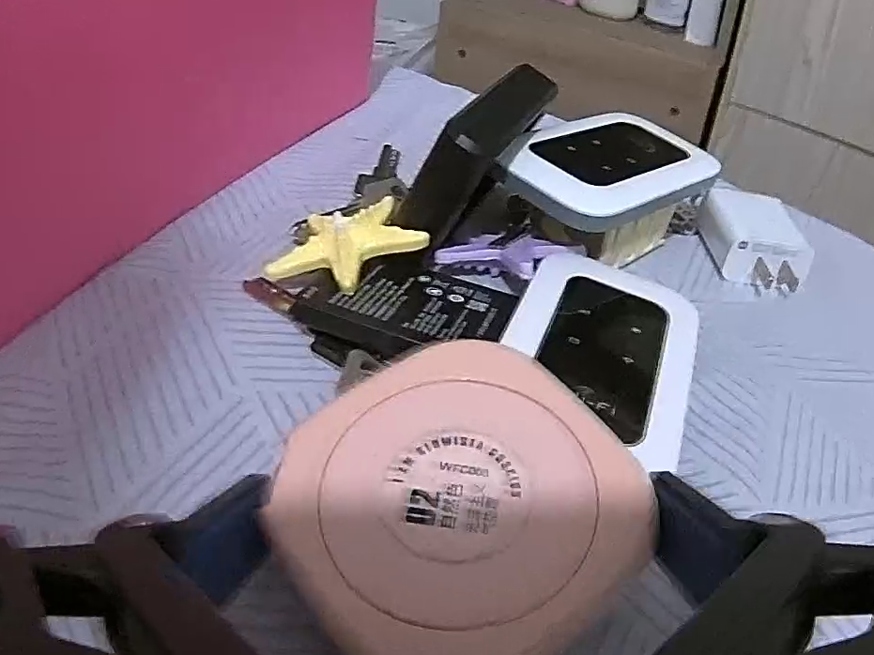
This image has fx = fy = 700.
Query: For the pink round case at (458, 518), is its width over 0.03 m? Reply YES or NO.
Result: YES.
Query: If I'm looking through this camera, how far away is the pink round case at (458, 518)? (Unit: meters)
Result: 0.111 m.
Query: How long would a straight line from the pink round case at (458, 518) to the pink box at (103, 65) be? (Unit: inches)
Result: 6.7 in.
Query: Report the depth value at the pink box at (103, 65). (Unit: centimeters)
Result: 18.3 cm.
